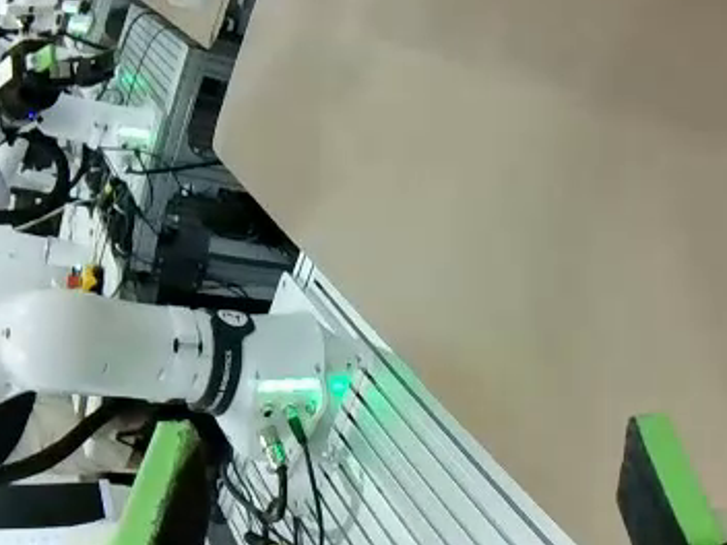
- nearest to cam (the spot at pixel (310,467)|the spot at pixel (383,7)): the spot at pixel (383,7)
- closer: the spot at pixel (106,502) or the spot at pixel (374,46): the spot at pixel (374,46)
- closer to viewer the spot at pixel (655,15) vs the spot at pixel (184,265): the spot at pixel (655,15)
